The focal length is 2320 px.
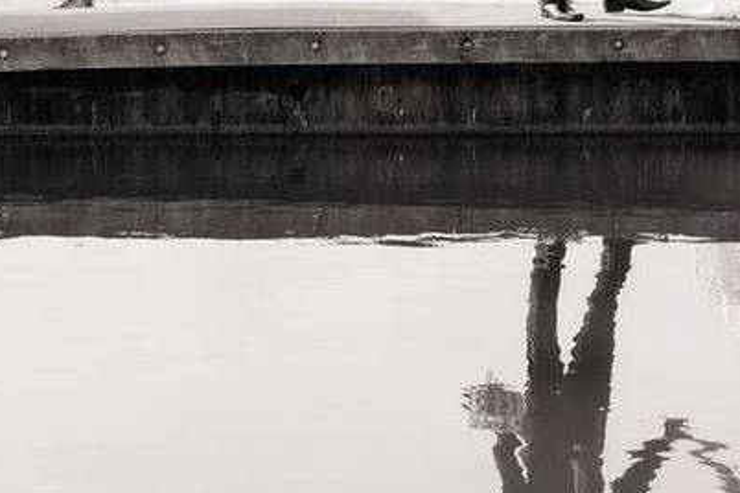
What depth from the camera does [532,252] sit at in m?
8.49

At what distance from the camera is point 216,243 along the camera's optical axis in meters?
8.69

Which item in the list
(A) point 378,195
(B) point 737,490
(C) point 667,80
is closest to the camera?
(B) point 737,490

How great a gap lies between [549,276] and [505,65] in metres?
3.76

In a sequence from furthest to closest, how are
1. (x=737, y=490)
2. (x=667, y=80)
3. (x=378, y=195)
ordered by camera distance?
(x=667, y=80) → (x=378, y=195) → (x=737, y=490)

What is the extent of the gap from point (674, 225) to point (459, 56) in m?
2.48

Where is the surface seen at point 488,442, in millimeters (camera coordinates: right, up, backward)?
(294, -485, -5781)

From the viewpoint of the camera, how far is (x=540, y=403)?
617cm

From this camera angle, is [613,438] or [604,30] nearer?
[613,438]

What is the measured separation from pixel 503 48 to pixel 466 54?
7.2 inches

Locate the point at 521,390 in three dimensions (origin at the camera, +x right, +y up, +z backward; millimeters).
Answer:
(412, -392, -6324)

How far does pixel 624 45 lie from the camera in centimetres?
1126

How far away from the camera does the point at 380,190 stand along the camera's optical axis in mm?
10021

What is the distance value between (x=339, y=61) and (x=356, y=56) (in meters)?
0.08

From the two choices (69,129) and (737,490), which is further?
(69,129)

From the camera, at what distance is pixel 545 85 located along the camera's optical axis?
11.7 m

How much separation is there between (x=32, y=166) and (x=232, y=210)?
65.8 inches

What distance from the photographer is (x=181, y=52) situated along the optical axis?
36.8ft

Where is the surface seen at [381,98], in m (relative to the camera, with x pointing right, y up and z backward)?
(0.06, 0.74, -11.69)

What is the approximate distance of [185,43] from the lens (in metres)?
11.2

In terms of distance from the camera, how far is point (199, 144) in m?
11.5

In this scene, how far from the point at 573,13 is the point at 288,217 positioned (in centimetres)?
280

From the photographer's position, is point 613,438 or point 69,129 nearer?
point 613,438
